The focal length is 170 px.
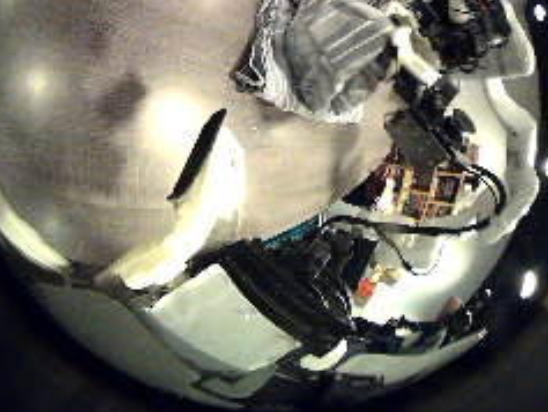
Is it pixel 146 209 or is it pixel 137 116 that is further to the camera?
pixel 146 209

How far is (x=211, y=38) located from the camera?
122 mm

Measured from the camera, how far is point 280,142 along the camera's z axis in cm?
27.3

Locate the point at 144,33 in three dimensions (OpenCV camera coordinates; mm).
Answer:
(-132, -134, 84)

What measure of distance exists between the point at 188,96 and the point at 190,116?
23 mm

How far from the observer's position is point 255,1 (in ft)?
0.375

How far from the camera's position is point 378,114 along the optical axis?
0.574m

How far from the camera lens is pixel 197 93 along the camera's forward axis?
15.3 cm

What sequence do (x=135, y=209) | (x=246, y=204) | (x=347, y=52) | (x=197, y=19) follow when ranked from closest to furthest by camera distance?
(x=197, y=19)
(x=347, y=52)
(x=135, y=209)
(x=246, y=204)

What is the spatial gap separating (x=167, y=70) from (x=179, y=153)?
0.091 m

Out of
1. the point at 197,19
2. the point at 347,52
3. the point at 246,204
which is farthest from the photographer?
the point at 246,204

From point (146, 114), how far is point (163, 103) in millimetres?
21

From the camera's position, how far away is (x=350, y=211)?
2.062ft

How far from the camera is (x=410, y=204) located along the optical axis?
2.254m

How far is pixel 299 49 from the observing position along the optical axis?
16.3cm

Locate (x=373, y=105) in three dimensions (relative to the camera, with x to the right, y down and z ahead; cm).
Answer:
(36.7, -31.3, 50.5)

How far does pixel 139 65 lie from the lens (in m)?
0.102

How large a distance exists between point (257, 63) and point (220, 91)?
2.33 inches

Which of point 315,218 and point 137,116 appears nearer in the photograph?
point 137,116

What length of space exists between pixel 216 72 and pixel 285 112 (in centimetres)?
13.2

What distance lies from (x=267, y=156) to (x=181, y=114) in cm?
14.2

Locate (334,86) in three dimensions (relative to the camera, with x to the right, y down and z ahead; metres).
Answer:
(0.078, -0.137, 0.175)

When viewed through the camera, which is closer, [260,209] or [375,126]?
[260,209]
